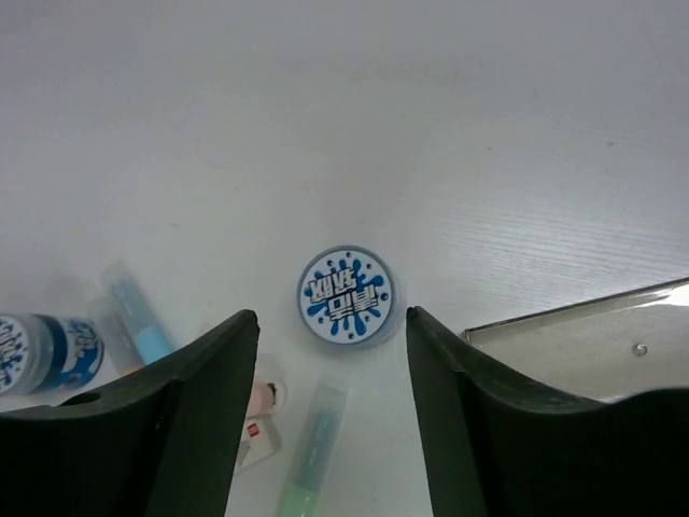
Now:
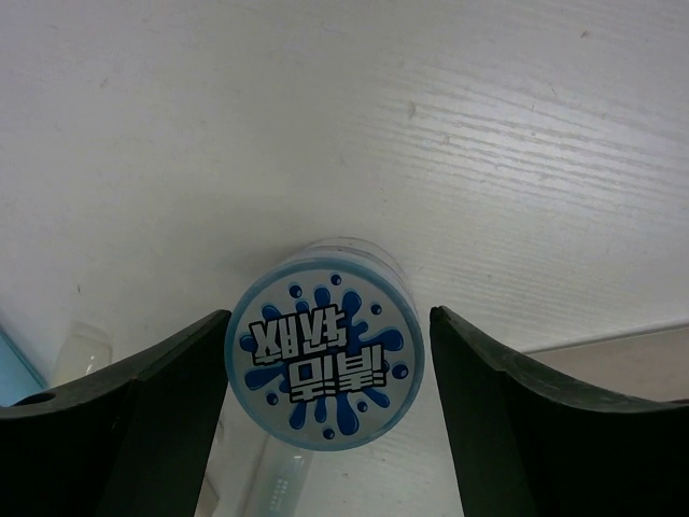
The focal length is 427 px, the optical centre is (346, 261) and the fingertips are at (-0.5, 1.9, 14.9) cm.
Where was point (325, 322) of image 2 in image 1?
[345, 276]
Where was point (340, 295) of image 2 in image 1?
[351, 262]
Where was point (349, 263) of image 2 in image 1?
[355, 246]
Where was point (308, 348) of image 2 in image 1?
[337, 291]
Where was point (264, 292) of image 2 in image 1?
[315, 265]
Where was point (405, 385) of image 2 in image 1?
[387, 303]
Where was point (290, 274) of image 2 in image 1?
[327, 255]
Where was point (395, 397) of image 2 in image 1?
[383, 311]
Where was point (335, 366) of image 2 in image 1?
[351, 299]
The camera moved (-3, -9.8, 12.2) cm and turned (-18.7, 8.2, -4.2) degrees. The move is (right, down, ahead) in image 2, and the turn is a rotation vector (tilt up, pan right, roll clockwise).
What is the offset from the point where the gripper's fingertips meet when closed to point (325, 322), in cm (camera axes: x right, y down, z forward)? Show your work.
In image 1: (345, 276)
Lens distortion: small
Without the rotation = (345, 276) rotated by (18.7, -8.2, 4.2) degrees = (286, 130)
Shift in y = 130 - 322 = -192 px
Pixels from centre = 130 - 261 = -131 px
Depth = (focal length · move down - pixels from centre · move ahead) / shift = (427 · (-9.8) - (-131) · 12.2) / (-192) = (-4184.6 - (-1598.2)) / (-192) = -2586.4 / (-192) = 13.5 cm
Right of the camera = (x - centre x) · depth / focal length = (325 - 346) · 13.5 / 427 = -0.7 cm
Down from the camera = (y - centre y) · depth / focal length = (322 - 261) · 13.5 / 427 = 1.9 cm
Offset = (right, down, depth) - fingertips = (-0.7, 1.9, 13.5) - (-0.5, 1.9, 14.9) = (-0.2, 0.0, -1.4) cm
Between the fingers? maybe
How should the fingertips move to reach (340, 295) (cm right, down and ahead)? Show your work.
In image 1: (351, 262)
Lens distortion: small
Without the rotation = (351, 262) rotated by (18.7, -8.2, 4.2) degrees = (293, 115)
Shift in y = 115 - 295 = -180 px
Pixels from centre = 115 - 261 = -146 px
Depth = (focal length · move down - pixels from centre · move ahead) / shift = (427 · (-9.8) - (-146) · 12.2) / (-180) = (-4184.6 - (-1781.2)) / (-180) = -2403.4 / (-180) = 13.4 cm
Right of the camera = (x - centre x) · depth / focal length = (340 - 346) · 13.4 / 427 = -0.2 cm
Down from the camera = (y - centre y) · depth / focal length = (295 - 261) · 13.4 / 427 = 1.1 cm
Offset = (right, down, depth) - fingertips = (-0.2, 1.1, 13.4) - (-0.5, 1.9, 14.9) = (0.3, -0.8, -1.5) cm
Between the fingers? maybe
